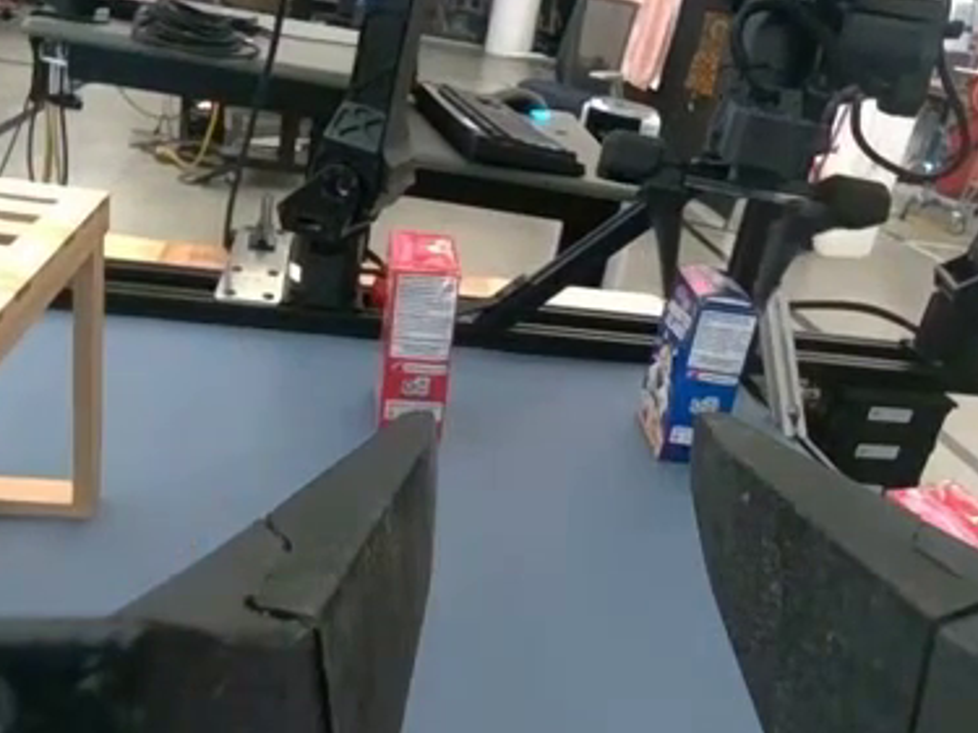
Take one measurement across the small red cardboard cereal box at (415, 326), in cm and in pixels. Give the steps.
Actual span ≈ 4.1 cm
Opposite edges: (385, 325), (452, 328)
Span in the image = sqrt((452 - 385)^2 + (328 - 325)^2) = 67 px
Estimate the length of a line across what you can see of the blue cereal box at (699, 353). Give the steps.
Actual span ≈ 13.5 cm
Opposite edges: (666, 461), (724, 274)
Span in the image = sqrt((724 - 666)^2 + (461 - 274)^2) = 196 px
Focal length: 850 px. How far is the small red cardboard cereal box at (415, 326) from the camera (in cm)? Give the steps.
Distance = focal length * actual span / span in the image = 850 * 4.1 / 67 = 52.0 cm
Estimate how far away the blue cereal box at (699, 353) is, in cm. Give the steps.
Distance = focal length * actual span / span in the image = 850 * 13.5 / 196 = 58.5 cm
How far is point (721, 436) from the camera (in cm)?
9.6
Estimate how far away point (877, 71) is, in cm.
53.6
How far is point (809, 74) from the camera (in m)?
0.548
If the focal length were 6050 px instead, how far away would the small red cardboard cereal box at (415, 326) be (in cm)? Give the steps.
Distance = focal length * actual span / span in the image = 6050 * 4.1 / 67 = 370.2 cm
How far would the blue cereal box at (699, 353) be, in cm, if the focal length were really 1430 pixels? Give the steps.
Distance = focal length * actual span / span in the image = 1430 * 13.5 / 196 = 98.5 cm
